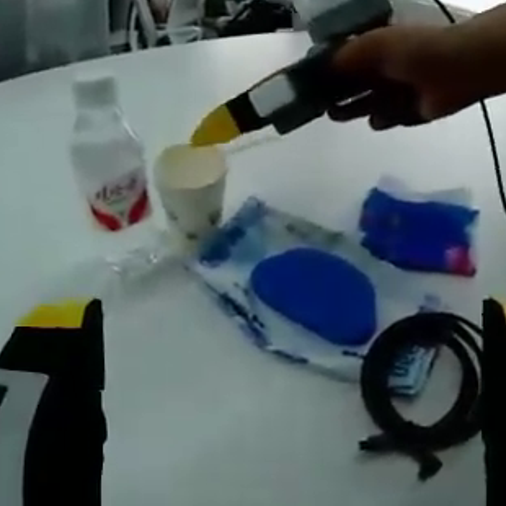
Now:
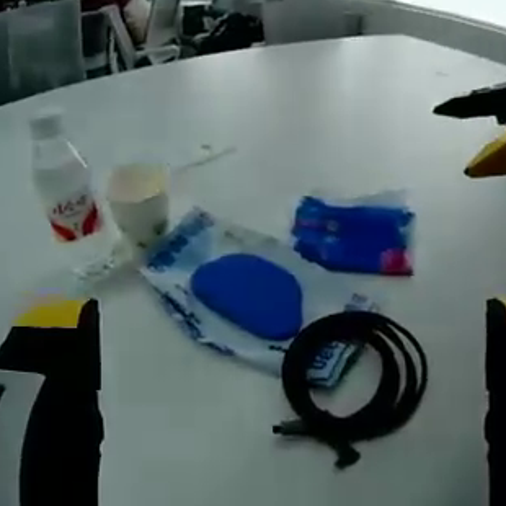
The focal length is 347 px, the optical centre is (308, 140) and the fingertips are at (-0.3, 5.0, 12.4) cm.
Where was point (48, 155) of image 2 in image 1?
[93, 129]
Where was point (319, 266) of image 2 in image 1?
[389, 264]
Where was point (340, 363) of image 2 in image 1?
[423, 369]
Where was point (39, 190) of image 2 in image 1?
[77, 169]
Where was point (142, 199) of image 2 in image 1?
[201, 185]
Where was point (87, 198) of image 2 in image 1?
[138, 182]
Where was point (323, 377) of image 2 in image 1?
[408, 385]
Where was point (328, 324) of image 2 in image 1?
[406, 327]
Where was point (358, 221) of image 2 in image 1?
[428, 217]
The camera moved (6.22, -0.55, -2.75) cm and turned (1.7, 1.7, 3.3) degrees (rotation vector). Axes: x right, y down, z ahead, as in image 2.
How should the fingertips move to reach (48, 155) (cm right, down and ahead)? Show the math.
Same point in image 1: (93, 129)
Lens distortion: too large to triangulate
Estimated depth ≈ 22.4 cm
Right of the camera ≈ -21.2 cm
Down from the camera ≈ 1.2 cm
Offset = (right, down, depth) − fingertips = (-21.2, 1.2, 22.4) − (-0.3, 5.0, 12.4) = (-20.9, -3.8, 10.0) cm
Between the fingers? no
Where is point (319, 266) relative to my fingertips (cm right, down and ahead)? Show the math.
Same point in image 1: (389, 264)
Lens distortion: too large to triangulate
Estimated depth ≈ 32.4 cm
Right of the camera ≈ 1.0 cm
Down from the camera ≈ 12.3 cm
Offset = (right, down, depth) − fingertips = (1.0, 12.3, 32.4) − (-0.3, 5.0, 12.4) = (1.3, 7.3, 20.0) cm
Between the fingers? no
